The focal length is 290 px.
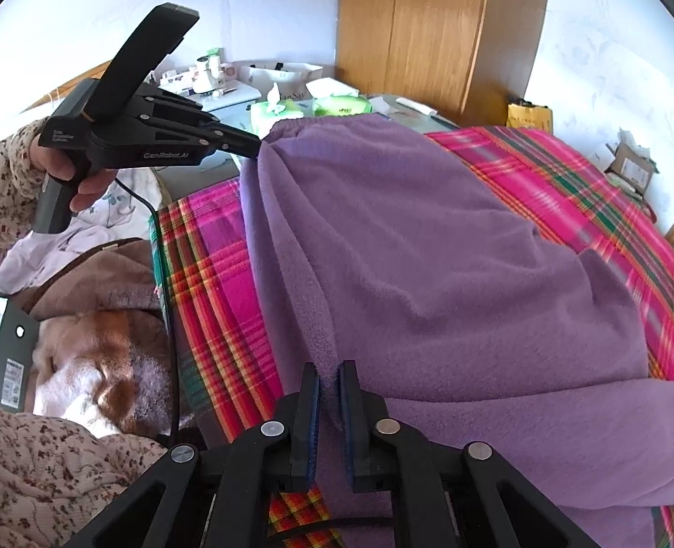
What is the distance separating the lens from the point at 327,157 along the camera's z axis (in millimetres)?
218

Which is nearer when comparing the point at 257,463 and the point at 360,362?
the point at 257,463

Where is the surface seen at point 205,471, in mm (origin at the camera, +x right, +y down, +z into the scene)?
(-33, 50, 57)

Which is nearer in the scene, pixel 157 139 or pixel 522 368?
pixel 522 368

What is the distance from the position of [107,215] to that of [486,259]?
0.881m

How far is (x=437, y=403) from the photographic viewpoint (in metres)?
0.112

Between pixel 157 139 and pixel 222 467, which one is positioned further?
pixel 157 139

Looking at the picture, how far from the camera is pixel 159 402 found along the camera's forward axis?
1.164 ft

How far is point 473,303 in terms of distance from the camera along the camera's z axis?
141 mm

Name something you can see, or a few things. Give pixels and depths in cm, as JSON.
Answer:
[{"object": "trousers", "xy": [427, 252], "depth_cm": 17.3}]

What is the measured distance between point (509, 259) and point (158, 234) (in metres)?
0.256

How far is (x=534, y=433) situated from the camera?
0.098 metres

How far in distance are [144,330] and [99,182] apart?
0.352 metres

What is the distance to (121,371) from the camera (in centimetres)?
36.2

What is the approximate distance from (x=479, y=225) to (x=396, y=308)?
0.097 metres

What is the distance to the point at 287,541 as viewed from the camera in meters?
0.086

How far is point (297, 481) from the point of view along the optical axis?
5.8 cm

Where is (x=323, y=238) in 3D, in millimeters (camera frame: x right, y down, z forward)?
(-8, -20, 167)
